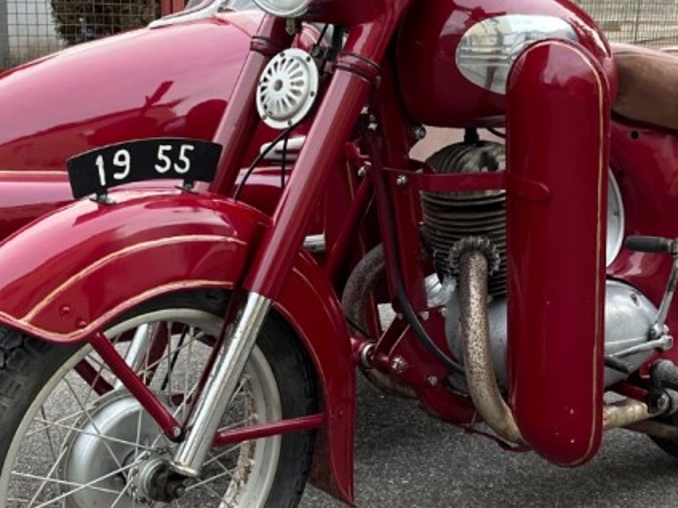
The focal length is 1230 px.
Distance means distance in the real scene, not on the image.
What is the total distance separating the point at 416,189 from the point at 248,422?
0.57 m

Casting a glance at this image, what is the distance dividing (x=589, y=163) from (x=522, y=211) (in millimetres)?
154

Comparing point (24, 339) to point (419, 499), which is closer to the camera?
point (24, 339)

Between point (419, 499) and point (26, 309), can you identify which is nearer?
point (26, 309)

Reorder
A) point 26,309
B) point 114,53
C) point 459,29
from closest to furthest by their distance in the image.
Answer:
point 26,309, point 459,29, point 114,53

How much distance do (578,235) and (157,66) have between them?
103 cm

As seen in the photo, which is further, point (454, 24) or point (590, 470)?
point (590, 470)

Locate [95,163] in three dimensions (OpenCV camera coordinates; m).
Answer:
(-0.41, -0.15, 2.04)

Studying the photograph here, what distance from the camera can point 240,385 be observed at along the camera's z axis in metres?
2.20

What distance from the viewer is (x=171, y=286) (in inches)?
78.1

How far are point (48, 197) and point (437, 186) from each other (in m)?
0.84

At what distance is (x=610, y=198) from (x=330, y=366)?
1.05 meters

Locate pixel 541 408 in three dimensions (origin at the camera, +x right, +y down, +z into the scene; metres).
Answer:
(0.39, 0.30, 2.40)

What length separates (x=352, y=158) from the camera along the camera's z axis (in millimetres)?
2459

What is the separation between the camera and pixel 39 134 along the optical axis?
273 cm

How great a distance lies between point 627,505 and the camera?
2.96m

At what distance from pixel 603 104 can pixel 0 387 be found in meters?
1.22

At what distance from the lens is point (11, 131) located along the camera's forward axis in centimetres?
273

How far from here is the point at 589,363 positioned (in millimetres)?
2414

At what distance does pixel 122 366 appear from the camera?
2007 mm

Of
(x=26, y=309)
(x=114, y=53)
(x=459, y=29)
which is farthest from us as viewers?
(x=114, y=53)

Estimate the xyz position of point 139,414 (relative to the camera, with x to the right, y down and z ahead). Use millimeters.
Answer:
(-355, 286, 2170)

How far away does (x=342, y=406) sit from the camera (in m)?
2.25
